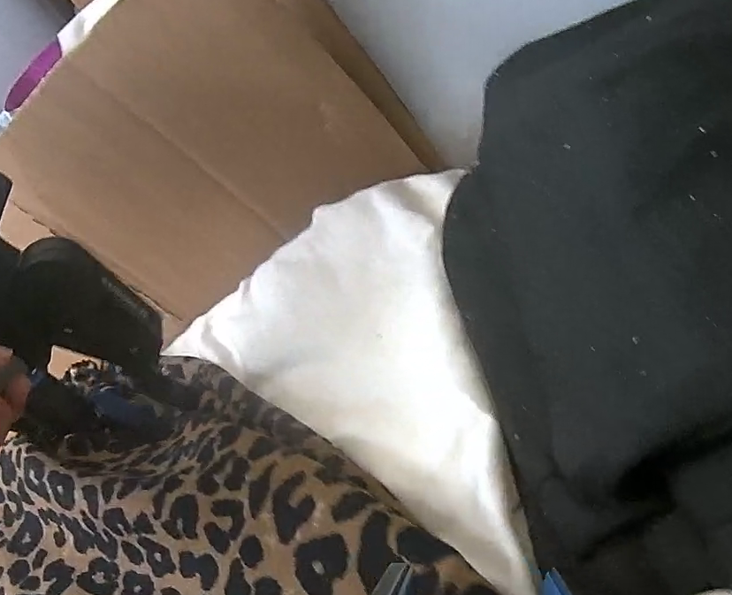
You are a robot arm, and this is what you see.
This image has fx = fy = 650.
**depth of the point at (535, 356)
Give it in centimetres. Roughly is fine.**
20 centimetres

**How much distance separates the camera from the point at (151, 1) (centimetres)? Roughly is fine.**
29 centimetres

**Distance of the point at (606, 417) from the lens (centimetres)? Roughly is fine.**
16 centimetres

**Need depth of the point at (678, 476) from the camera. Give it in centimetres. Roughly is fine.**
14 centimetres

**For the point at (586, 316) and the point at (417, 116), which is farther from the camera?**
The point at (417, 116)

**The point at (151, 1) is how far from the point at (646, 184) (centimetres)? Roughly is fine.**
25 centimetres

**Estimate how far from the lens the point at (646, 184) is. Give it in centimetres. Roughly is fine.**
20 centimetres

